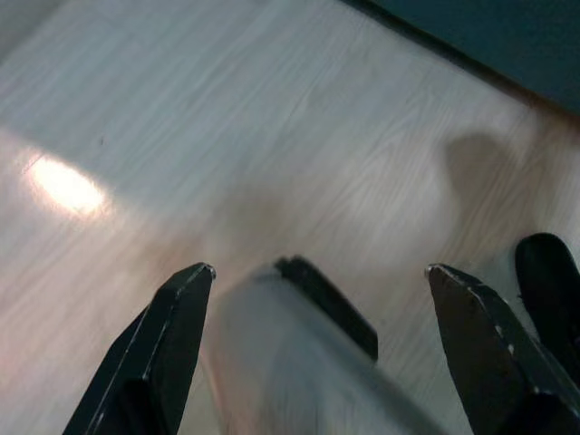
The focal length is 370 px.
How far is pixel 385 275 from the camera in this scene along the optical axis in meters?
0.485

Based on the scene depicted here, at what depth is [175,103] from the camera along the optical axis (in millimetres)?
543

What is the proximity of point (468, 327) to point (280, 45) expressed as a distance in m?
0.572

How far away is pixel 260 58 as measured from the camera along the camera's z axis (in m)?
0.565

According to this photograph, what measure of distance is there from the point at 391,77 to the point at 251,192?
0.281 m

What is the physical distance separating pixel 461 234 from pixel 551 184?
16.2 cm

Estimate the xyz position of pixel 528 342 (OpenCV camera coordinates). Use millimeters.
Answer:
(46, 24, 71)

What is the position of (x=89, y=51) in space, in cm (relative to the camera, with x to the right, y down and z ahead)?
(-31.6, -25.9, 56.7)

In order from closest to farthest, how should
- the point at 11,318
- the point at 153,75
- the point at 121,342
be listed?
the point at 121,342 < the point at 11,318 < the point at 153,75

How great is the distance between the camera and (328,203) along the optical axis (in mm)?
508

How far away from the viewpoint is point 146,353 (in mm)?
69

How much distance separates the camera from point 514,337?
7.2cm

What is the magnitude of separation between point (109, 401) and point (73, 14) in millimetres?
710

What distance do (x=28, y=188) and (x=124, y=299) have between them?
211mm

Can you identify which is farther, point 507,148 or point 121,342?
point 507,148

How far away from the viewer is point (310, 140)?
20.94 inches

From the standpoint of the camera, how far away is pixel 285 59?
56.5cm

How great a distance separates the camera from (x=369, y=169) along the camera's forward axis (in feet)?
1.718

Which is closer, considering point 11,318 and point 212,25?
point 11,318

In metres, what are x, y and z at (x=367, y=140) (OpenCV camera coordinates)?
(0.108, -0.112, 0.534)

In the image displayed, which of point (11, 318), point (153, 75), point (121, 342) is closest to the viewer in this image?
point (121, 342)

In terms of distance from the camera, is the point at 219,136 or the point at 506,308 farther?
the point at 219,136

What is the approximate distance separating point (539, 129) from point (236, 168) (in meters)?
0.457
